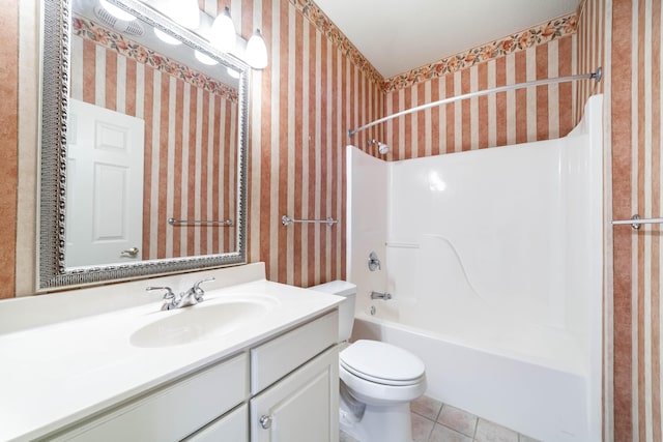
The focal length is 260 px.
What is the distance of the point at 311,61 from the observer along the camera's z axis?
1686mm

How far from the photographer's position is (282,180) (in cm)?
145

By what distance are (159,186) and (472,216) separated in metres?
2.04

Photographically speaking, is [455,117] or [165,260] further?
[455,117]

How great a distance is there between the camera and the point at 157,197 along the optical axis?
38.4 inches

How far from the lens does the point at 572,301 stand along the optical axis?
1.63m

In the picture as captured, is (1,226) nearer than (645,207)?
Yes

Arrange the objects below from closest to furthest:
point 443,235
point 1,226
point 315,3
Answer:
point 1,226 < point 315,3 < point 443,235

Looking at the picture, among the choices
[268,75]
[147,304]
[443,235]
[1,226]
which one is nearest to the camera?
[1,226]

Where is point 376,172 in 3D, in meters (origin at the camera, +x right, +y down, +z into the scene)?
(0.39, -0.42, 2.24)

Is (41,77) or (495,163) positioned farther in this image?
(495,163)

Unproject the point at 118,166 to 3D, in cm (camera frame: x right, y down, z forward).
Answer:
(-72, -19, 88)

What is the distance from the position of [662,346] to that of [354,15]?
221 centimetres

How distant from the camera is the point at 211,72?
3.77 feet

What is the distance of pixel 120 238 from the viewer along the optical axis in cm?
88

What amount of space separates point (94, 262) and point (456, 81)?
2.62 meters

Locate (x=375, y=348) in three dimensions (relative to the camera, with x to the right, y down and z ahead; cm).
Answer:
(23, 67, 135)

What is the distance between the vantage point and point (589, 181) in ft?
4.22

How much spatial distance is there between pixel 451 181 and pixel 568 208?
29.3 inches

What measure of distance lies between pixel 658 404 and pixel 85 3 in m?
2.34

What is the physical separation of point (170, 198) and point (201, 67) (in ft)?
1.93

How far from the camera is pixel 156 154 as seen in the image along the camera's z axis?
0.97 metres

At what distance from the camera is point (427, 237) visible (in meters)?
2.19
